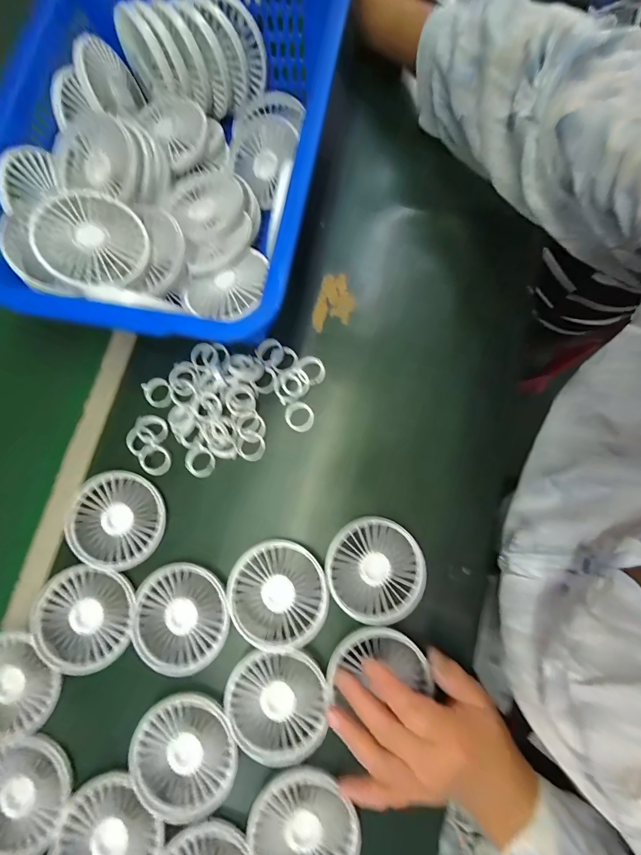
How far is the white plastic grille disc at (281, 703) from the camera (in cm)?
28.3
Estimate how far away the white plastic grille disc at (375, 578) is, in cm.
30.0
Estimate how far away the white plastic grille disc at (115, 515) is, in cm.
31.3
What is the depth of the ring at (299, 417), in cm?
33.1
